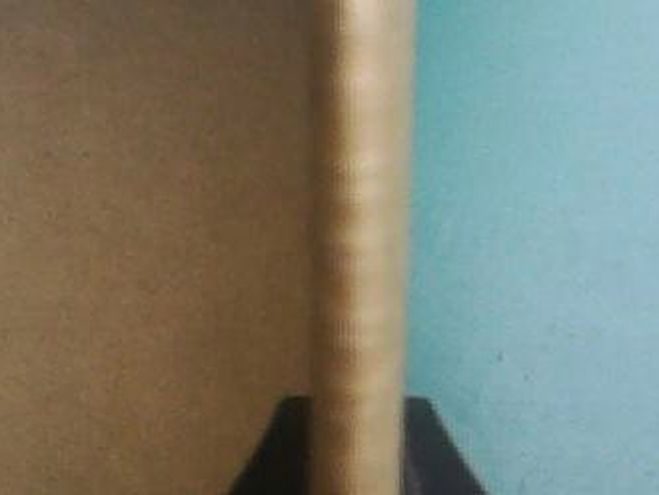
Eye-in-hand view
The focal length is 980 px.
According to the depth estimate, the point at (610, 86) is 335 mm from the camera.
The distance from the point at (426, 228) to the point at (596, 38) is 91 mm.
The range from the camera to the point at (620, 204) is 322 mm.
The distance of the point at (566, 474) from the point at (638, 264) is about 70 mm.
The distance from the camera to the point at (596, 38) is 341 mm.
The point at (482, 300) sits 319 mm from the camera.
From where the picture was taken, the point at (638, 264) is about 316 mm away.
